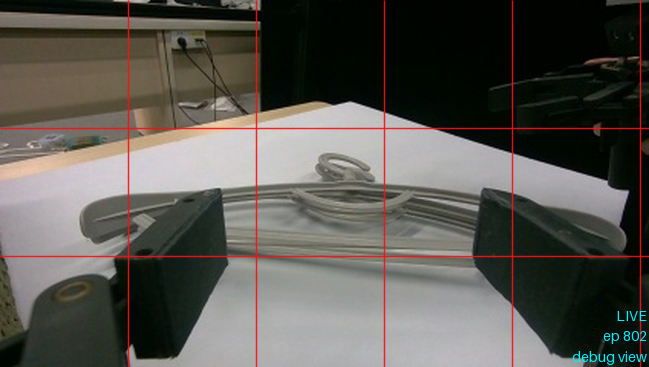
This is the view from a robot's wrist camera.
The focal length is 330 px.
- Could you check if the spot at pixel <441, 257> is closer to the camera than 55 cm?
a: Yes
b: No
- a
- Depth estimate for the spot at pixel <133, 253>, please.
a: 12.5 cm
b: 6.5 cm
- b
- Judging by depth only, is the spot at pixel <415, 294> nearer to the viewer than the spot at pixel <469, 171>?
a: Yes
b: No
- a
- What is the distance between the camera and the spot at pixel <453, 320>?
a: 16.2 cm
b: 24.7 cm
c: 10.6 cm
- b
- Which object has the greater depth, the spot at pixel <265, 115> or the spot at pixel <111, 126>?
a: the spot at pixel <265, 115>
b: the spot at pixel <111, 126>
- b
